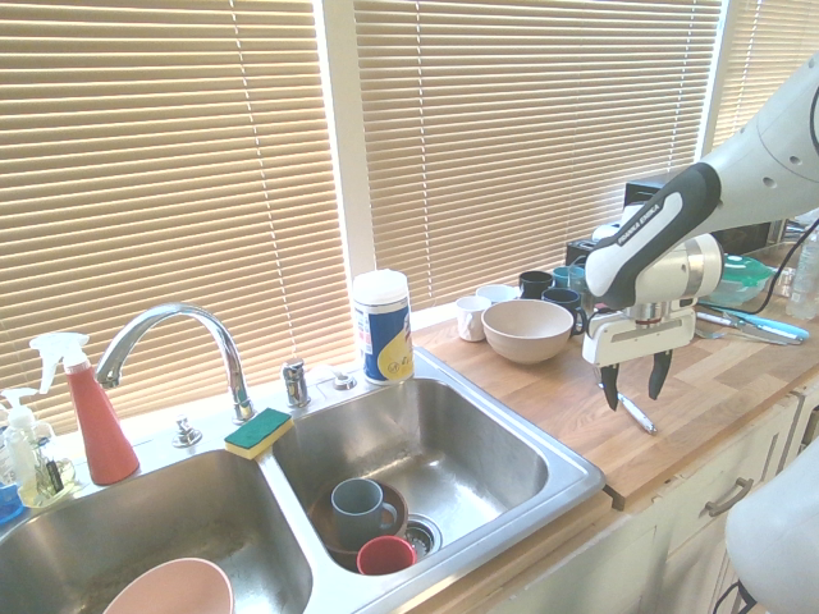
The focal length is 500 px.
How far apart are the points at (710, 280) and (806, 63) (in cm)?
30.1
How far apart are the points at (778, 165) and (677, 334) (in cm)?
43.1
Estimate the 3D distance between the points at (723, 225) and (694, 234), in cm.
2.9
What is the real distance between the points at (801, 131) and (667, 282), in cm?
26.0
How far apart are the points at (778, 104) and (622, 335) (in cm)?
42.6
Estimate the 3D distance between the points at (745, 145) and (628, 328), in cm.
37.0
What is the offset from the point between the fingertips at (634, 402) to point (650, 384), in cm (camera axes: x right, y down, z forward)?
3.3, -3.0, 0.8
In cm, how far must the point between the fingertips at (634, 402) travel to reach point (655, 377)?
5.6
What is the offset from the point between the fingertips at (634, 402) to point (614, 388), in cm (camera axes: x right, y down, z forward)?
-4.9, -3.1, -3.8
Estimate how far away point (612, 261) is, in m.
0.648
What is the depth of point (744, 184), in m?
0.485
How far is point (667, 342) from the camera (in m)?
0.832
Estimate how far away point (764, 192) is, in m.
0.476
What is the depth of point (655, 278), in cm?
65.3
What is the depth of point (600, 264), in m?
0.667
